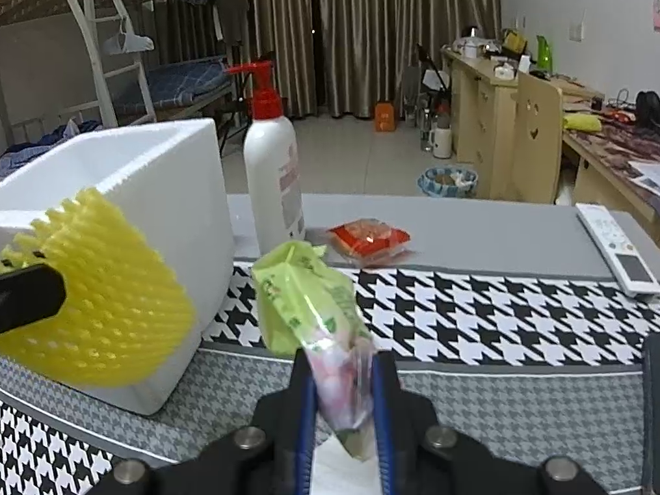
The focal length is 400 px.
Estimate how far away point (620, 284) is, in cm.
33.9
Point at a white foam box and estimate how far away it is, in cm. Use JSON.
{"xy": [187, 206], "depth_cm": 27.6}
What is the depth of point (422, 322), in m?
0.328
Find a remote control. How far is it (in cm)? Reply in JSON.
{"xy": [620, 258], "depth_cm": 35.9}
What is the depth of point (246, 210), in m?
0.511
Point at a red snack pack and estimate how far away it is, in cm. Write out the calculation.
Position in the image: (369, 239)
Edges: (335, 247), (407, 232)
Size in pixels = sqrt((407 - 335)**2 + (247 - 232)**2) = 74 px
True size ~ 7.5 cm
Depth = focal length * true size / size in pixels = 400 * 7.5 / 74 = 40.5 cm
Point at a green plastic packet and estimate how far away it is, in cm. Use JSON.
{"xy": [307, 307], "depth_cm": 12.2}
